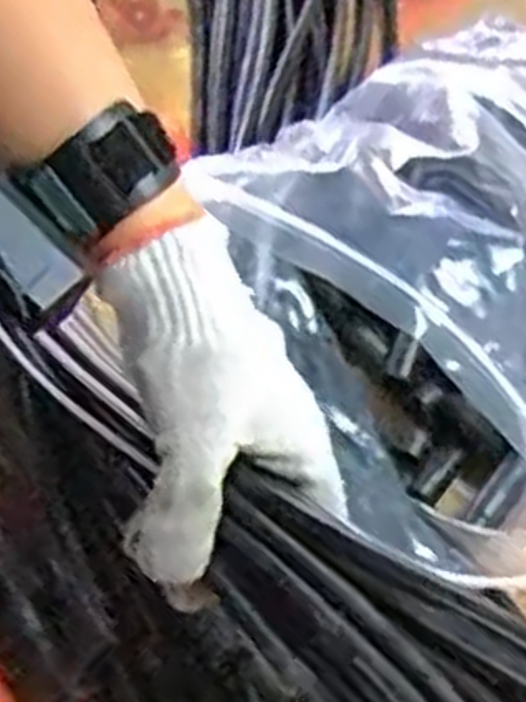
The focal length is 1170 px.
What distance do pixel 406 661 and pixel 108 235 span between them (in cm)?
19.8

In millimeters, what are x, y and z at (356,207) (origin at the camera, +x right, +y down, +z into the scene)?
(39, -58, 488)

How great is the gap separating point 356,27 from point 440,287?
1.249ft

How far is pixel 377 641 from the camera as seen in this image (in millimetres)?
406

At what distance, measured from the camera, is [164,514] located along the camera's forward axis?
45.0cm

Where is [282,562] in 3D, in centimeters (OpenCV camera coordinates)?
(0.7, 8.0, 44.1)

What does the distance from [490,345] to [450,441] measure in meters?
0.152

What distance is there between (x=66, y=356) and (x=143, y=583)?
0.118 meters

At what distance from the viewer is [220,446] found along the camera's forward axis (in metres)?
0.457

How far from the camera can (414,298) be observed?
0.458 metres

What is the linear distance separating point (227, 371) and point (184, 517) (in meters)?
0.059

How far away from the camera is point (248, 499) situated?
1.519 feet

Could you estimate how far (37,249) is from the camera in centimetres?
45.4

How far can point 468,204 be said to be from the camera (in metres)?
0.493

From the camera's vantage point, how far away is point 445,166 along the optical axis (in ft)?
1.649

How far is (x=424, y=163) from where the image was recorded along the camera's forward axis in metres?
0.507

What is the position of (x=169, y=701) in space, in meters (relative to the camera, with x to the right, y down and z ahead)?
(-0.044, 0.164, 0.541)
